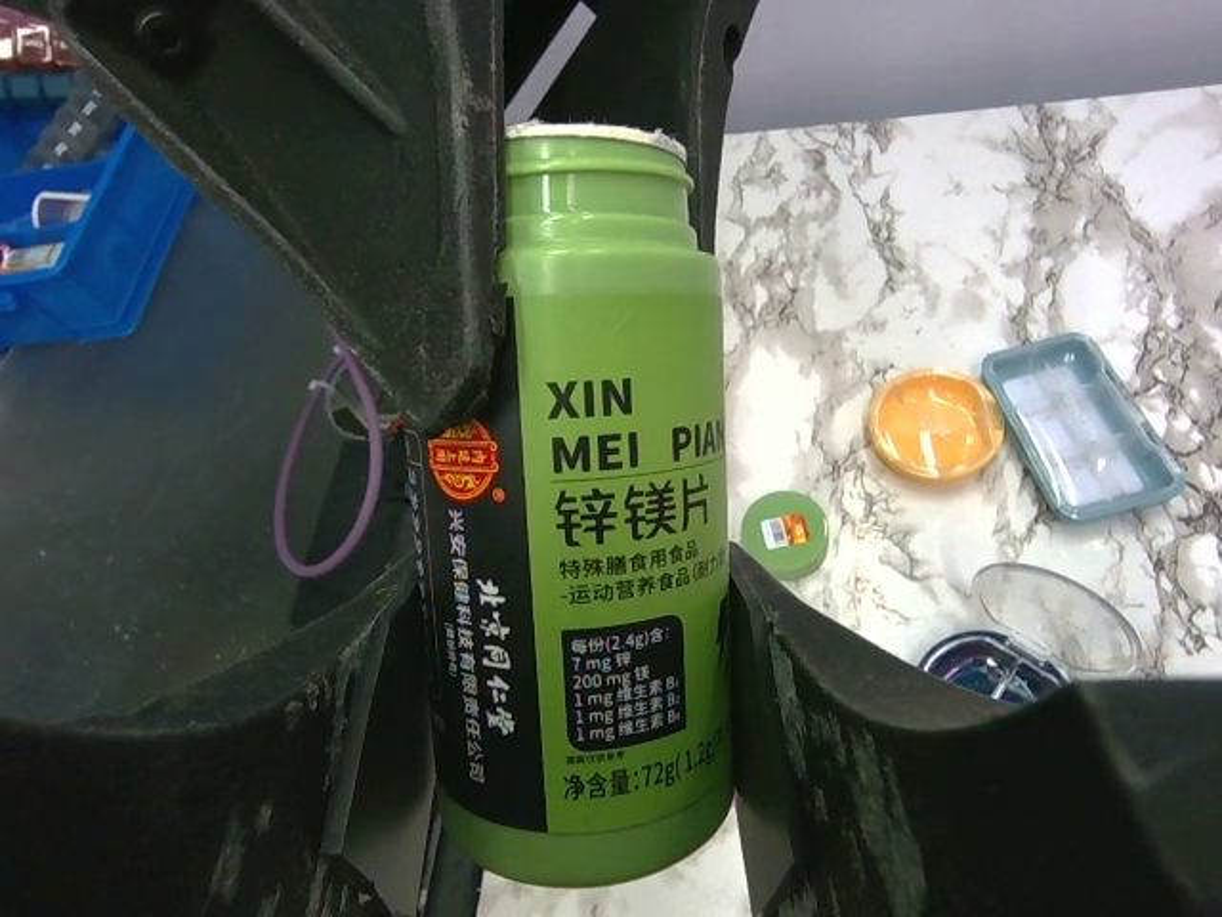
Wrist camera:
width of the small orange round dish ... 7.5 cm.
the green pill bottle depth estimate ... 9.6 cm.
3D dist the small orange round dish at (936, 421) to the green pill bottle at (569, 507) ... 40.3 cm.
